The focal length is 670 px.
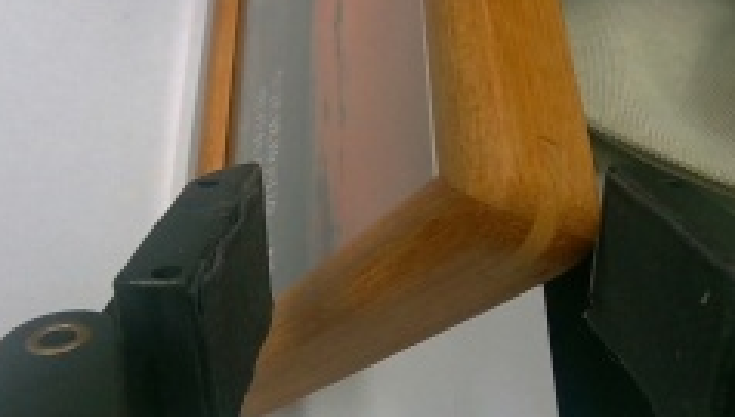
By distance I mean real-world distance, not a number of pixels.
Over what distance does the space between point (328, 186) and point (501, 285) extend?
0.04 m

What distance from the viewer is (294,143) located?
151 mm

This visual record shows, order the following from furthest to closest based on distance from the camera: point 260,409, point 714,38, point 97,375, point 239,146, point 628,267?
point 714,38 > point 239,146 > point 260,409 > point 628,267 > point 97,375

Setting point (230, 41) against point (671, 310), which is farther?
point (230, 41)

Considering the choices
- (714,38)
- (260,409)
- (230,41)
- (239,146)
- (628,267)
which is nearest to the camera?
(628,267)

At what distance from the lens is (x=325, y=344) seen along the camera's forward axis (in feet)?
0.38

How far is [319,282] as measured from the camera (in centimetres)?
10.6

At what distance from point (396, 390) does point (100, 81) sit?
5.44 inches

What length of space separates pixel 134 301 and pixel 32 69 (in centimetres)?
17.5

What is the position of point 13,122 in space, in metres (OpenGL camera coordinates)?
(-0.109, 0.027, -0.212)

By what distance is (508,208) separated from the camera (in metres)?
0.08

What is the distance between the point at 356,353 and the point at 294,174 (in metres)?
0.04

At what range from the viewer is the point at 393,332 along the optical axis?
106 millimetres

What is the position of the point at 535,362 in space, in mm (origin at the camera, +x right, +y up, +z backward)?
(50, -46, -195)

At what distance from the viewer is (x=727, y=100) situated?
0.27m

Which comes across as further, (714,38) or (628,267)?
(714,38)

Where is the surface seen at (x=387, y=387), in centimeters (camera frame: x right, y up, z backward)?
(0.6, -5.0, -18.6)

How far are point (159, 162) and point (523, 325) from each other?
4.85 inches

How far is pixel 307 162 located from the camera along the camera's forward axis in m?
0.14

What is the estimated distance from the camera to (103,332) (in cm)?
7.4

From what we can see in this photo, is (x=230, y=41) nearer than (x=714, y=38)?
Yes

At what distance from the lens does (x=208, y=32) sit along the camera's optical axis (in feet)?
0.79
